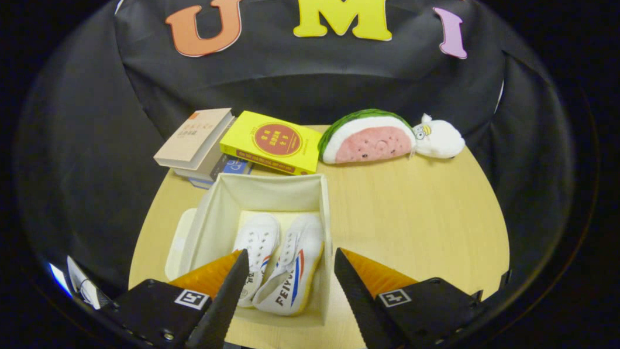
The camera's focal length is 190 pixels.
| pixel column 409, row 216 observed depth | 395mm |
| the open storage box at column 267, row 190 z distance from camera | 317mm |
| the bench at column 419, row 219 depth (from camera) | 385mm |
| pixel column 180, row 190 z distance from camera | 484mm |
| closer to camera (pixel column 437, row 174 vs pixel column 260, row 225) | pixel column 260, row 225 |
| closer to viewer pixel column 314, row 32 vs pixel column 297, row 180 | pixel column 297, row 180 |
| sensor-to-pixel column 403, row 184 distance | 467mm |
